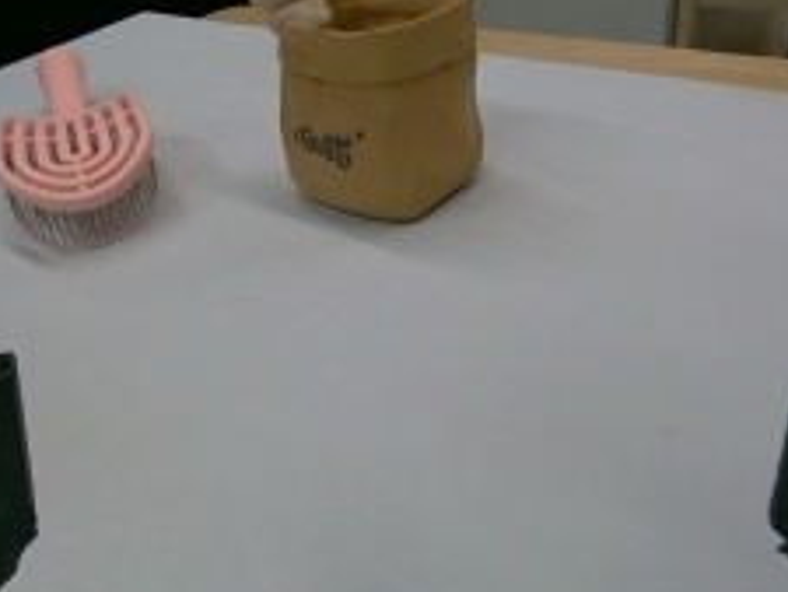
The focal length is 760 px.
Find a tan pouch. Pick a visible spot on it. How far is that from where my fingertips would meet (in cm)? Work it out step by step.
Where the fingertips would meet: at (391, 373), depth ≈ 11.2 cm
Tan pouch: at (379, 96), depth ≈ 27.4 cm
Forward = object depth - fingertip depth = 27.4 - 11.2 = 16.2 cm
Right of the fingertips ≈ 0.9 cm
Down from the fingertips ≈ -9.0 cm
Total distance = √(forward² + right² + down²) = √(16.2² + 0.9² + (-9.0)²) = 18.6 cm
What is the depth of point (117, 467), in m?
0.222
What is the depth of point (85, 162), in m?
0.335
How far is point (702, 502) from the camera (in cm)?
17.9
